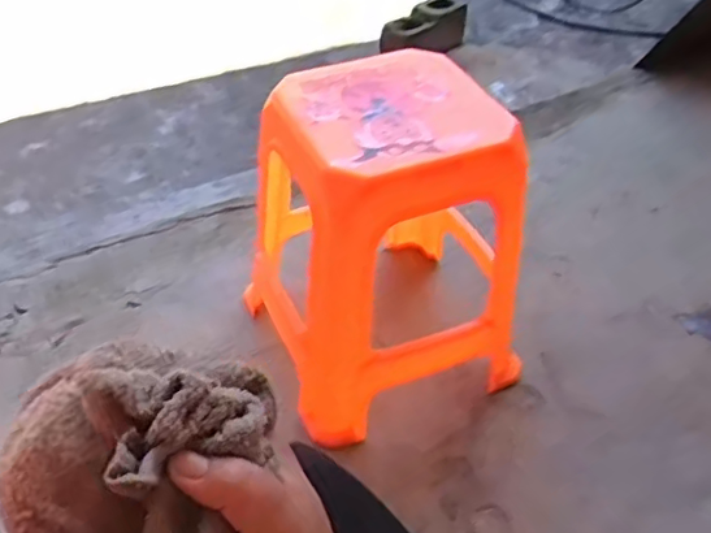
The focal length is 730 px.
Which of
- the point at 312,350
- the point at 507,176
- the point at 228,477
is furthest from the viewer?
the point at 312,350

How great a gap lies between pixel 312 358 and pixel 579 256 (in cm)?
57.7

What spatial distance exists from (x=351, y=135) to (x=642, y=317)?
25.52 inches

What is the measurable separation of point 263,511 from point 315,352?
674 mm

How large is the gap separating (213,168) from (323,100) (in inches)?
52.01

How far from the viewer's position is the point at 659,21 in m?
2.561

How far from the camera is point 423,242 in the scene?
1.275 metres

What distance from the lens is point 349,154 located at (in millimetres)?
840

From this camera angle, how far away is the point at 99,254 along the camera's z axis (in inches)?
49.16

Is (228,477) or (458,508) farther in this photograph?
(458,508)

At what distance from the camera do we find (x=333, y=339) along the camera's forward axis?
3.107 ft

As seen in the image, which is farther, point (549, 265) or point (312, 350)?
point (549, 265)

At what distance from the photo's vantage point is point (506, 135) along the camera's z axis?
85.5 centimetres

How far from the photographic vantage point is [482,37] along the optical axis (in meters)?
2.616

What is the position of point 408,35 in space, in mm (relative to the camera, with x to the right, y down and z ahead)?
(186, -809, 2576)

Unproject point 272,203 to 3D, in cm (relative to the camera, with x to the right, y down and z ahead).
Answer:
(-12.4, -9.4, 108.0)

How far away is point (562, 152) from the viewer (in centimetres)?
148.8

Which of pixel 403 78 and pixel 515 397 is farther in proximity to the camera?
pixel 515 397

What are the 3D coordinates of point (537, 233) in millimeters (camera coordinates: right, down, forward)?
(339, -62, 1387)

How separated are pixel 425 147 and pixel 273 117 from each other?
0.207 meters

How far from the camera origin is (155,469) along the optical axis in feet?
0.957

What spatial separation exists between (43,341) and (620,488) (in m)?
0.926

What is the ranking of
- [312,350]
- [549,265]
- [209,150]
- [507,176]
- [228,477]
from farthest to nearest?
[209,150] > [549,265] > [312,350] > [507,176] > [228,477]
